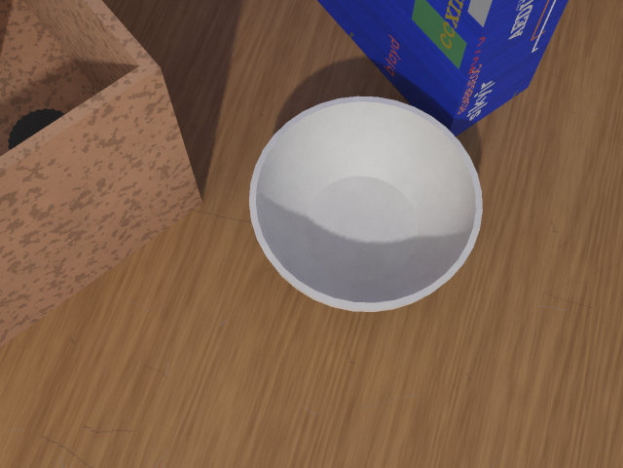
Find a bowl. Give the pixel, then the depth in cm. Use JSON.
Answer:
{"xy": [365, 203], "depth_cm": 39.5}

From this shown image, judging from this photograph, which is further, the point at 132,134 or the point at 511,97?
the point at 511,97

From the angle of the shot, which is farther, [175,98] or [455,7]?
[175,98]

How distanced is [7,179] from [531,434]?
0.24 meters

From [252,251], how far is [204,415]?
8.2cm

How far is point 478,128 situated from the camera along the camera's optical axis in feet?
1.36

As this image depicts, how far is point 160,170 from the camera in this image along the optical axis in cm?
34.5

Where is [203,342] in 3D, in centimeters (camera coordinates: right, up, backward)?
(-5.0, -5.1, -37.3)

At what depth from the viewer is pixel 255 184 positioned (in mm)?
359

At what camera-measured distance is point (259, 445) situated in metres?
0.36

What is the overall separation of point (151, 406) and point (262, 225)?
3.78 inches

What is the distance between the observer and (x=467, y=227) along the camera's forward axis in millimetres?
361

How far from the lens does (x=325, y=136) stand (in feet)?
1.27

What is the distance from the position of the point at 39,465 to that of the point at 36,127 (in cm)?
16.0

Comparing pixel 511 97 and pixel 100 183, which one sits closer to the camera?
pixel 100 183

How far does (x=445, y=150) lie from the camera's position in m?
0.38

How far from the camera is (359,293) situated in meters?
0.37

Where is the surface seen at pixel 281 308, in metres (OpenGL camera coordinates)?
(-0.014, -0.035, -0.379)
